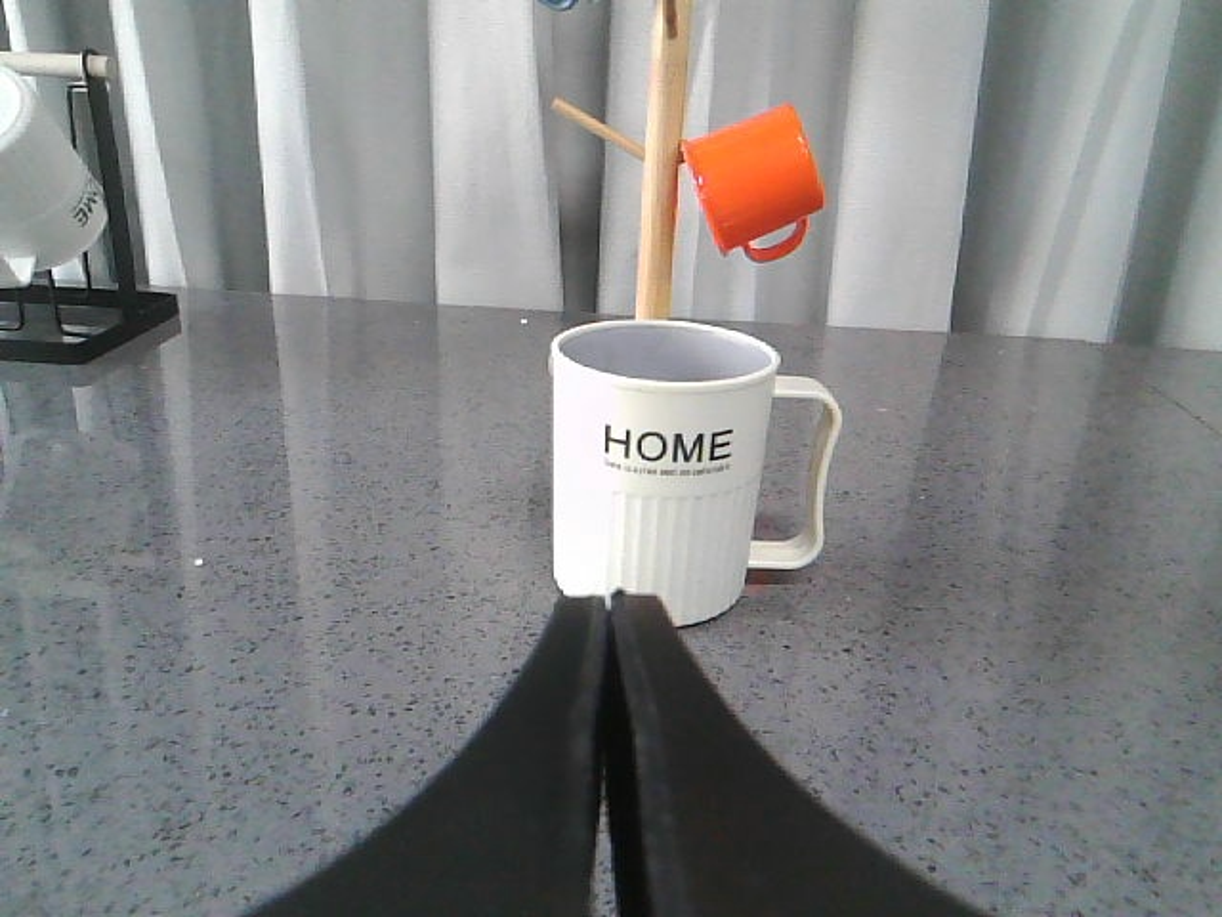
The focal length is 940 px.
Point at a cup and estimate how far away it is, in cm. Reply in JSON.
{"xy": [659, 402], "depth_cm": 30.6}
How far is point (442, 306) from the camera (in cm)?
74.8
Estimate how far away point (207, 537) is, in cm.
39.1
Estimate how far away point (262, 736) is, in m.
0.284
